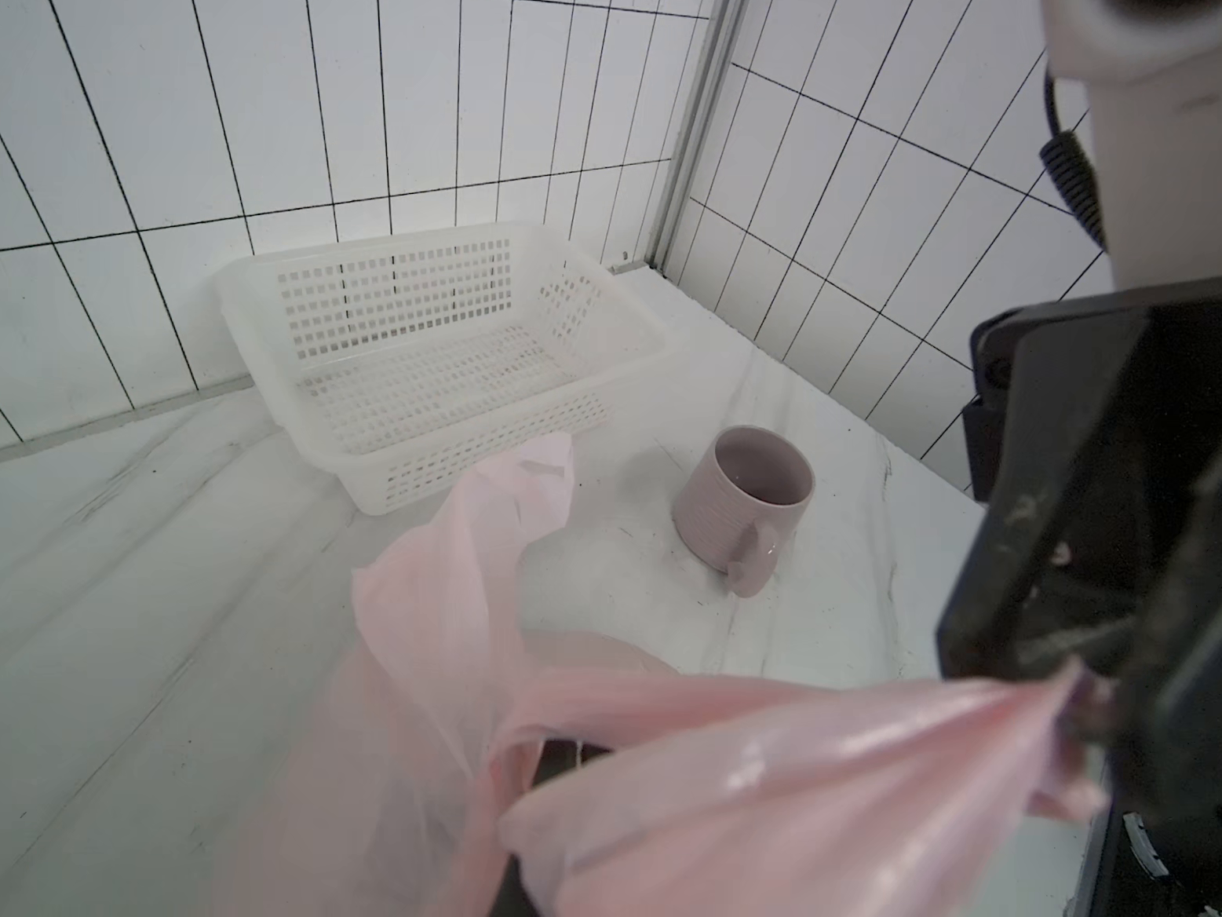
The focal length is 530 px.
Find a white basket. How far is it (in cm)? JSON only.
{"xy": [437, 345], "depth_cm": 59.7}
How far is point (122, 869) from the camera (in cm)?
27.0
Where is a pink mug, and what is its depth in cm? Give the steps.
Location: (771, 480)
Endpoints: (707, 563), (784, 439)
Span in pixels = sqrt((784 - 707)^2 + (563 - 439)^2) = 146 px
Actual span: about 12.4 cm
Distance from the camera = focal length * actual span / span in pixels = 530 * 12.4 / 146 = 45.0 cm
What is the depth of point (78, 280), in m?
0.412
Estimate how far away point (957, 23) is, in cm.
52.4
